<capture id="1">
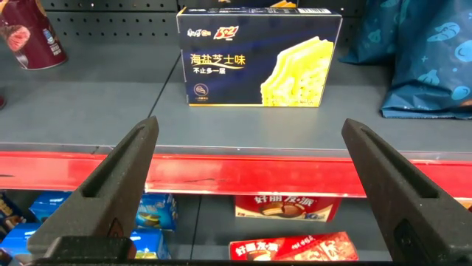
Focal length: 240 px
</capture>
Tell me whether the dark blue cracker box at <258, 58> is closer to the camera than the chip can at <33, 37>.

yes

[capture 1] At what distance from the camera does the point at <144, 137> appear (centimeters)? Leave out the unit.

10.5

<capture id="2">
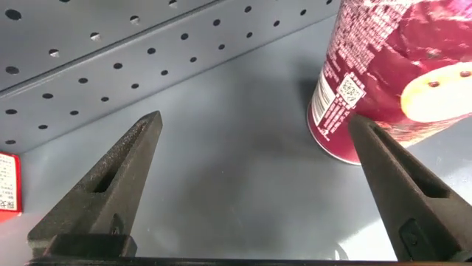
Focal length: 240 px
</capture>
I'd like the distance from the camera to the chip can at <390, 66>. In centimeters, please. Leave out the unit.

8.9

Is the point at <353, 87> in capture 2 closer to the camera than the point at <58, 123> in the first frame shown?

yes

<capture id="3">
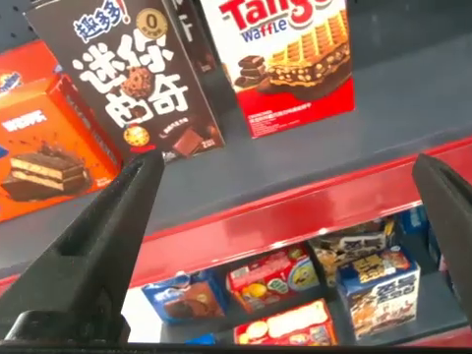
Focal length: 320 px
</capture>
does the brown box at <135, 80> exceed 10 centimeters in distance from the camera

yes

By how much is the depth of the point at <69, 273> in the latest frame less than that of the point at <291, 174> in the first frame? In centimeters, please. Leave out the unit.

17.0

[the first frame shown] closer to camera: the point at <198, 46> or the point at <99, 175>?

point at <99, 175>

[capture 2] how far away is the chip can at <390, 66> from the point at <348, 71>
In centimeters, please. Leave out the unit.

2.1

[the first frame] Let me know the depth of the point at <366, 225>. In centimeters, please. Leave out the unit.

61.7

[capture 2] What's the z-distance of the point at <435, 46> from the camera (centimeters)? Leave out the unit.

7.4

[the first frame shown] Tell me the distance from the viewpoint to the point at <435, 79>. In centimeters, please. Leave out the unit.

26.2

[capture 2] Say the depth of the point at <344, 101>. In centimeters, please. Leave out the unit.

12.1

